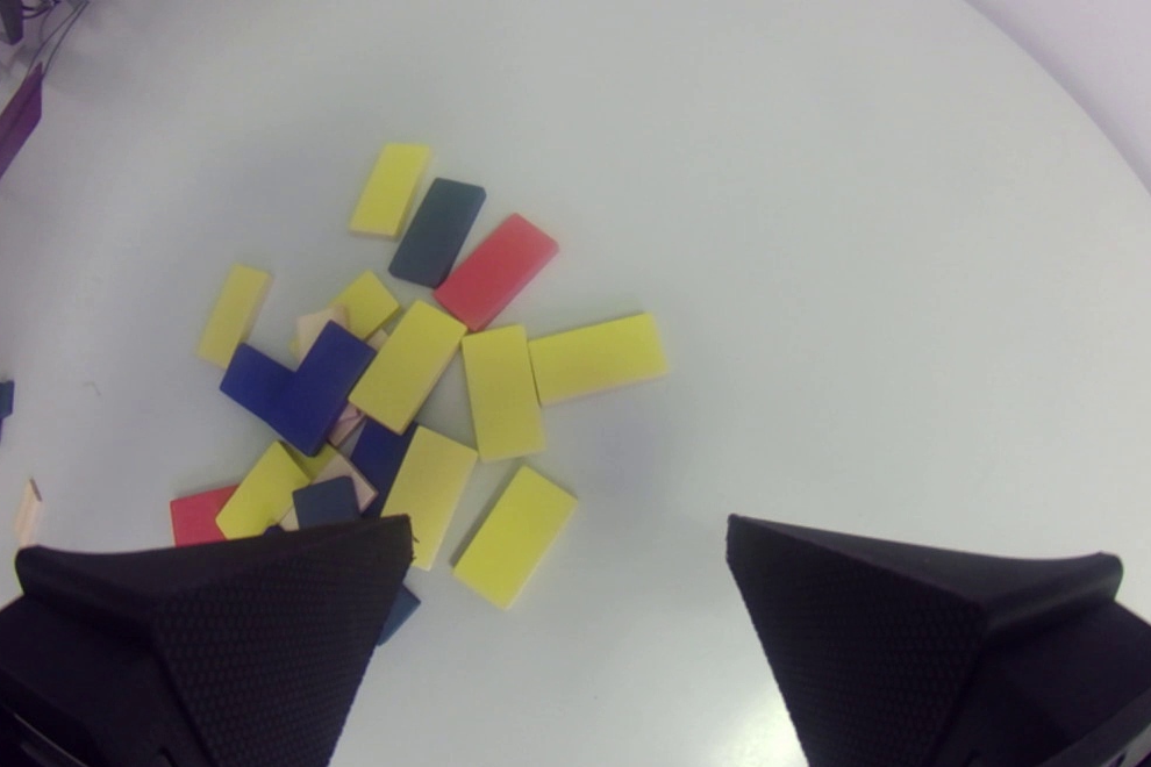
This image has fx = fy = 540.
Q: will need to grip the yellow brick, how wide is it
Answer in a sentence.
A: The yellow brick measures 2.1 cm across.
Q: If I'm looking through this camera, how far away is the yellow brick? Answer in a sentence.
A: The z-distance from the camera to the yellow brick is 15.9 cm.
